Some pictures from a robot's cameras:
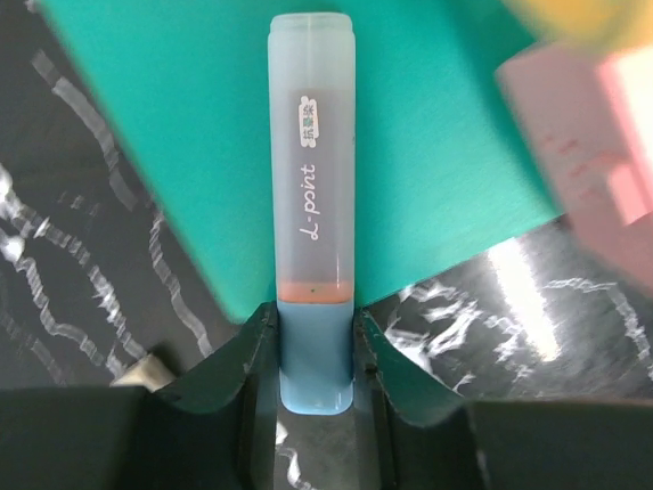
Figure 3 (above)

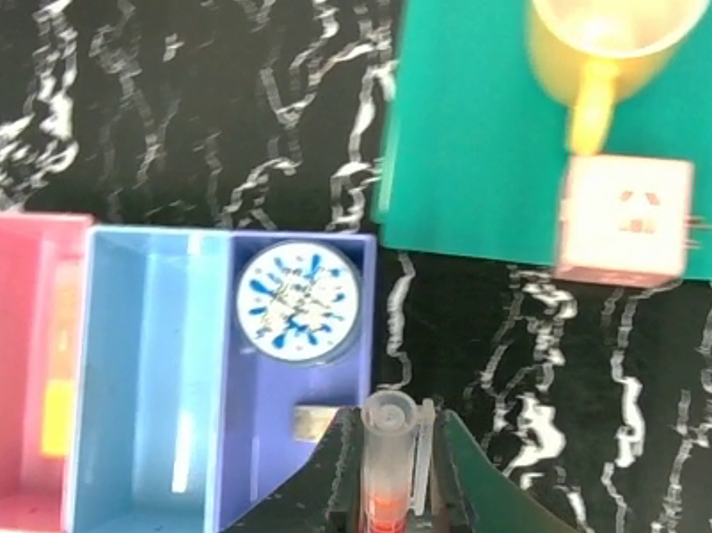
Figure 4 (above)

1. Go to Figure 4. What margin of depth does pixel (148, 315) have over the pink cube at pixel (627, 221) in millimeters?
87
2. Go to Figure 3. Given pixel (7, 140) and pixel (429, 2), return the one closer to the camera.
pixel (429, 2)
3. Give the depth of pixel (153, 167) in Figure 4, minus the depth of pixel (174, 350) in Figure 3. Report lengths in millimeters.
288
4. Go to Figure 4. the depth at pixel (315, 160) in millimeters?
440
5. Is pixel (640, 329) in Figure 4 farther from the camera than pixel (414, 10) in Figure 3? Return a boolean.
True
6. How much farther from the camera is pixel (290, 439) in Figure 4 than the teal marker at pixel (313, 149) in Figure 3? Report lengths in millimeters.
290
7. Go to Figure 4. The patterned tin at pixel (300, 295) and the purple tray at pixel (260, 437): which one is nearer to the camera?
patterned tin
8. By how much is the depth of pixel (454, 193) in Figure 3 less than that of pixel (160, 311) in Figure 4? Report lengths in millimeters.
299
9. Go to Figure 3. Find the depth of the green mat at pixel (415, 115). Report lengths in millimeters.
130
